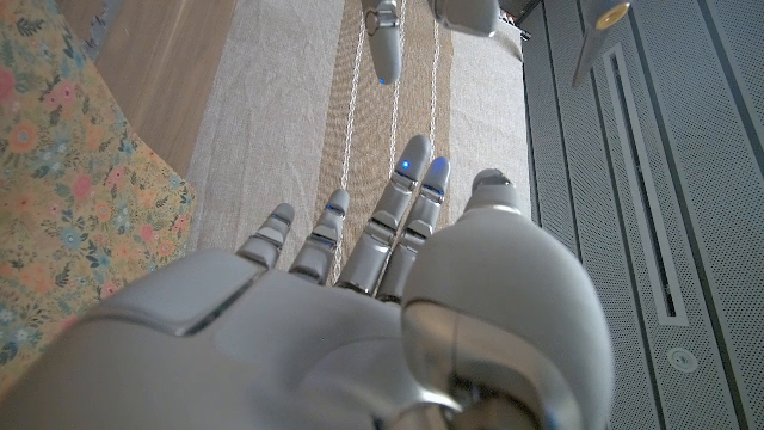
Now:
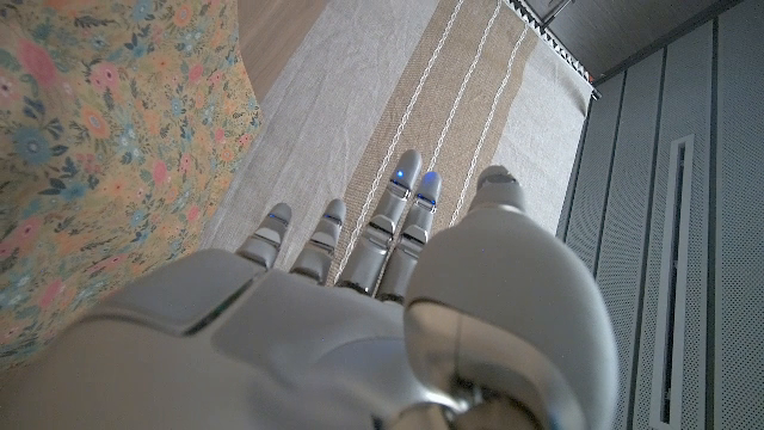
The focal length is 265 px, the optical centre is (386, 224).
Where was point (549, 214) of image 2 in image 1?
[518, 169]
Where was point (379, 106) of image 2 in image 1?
[318, 127]
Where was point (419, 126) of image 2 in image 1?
[366, 131]
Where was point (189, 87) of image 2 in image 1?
[81, 205]
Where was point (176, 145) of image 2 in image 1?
[87, 281]
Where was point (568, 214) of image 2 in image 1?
[532, 157]
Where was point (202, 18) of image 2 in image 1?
[57, 127]
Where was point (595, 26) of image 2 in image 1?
out of view
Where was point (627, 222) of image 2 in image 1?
[586, 145]
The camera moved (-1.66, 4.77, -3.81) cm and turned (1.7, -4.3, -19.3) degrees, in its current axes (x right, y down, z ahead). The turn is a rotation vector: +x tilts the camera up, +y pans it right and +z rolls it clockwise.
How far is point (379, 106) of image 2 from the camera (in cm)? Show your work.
Match in image 1: (318, 127)
Lens distortion: small, but non-square pixels can throw off triangulation
Depth by eye ≈ 62.8 cm
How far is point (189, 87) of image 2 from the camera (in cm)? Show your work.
Match in image 1: (81, 205)
Lens distortion: small, but non-square pixels can throw off triangulation
Depth by eye ≈ 30.6 cm
